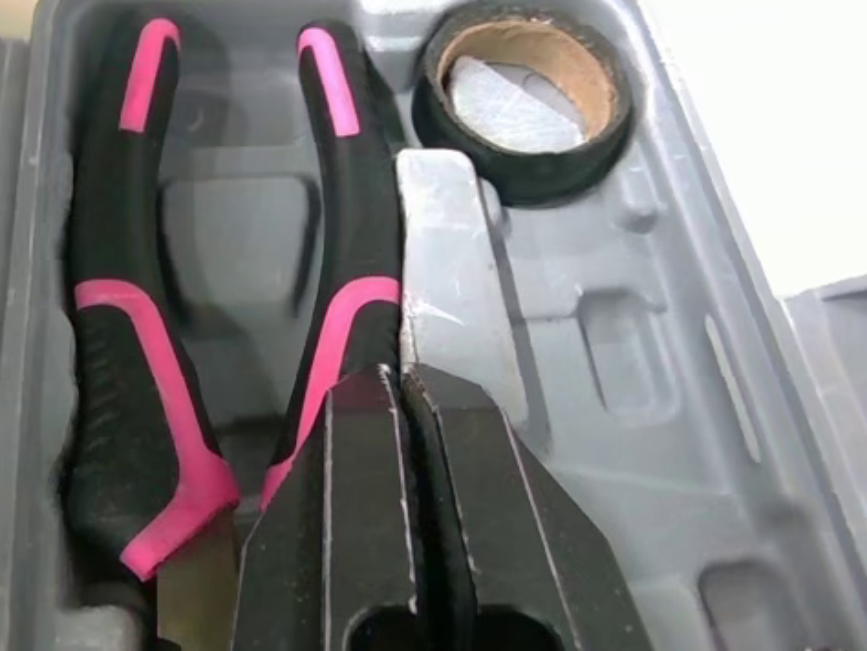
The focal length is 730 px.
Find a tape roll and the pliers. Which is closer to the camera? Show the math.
Tape roll: pixel (531, 174), depth ≈ 12.3 cm
Pliers: pixel (134, 330), depth ≈ 10.2 cm
Depths: 10.2 < 12.3
Closer to the camera: pliers
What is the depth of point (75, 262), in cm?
10.6
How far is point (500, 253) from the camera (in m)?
0.122
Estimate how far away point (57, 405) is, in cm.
9.7
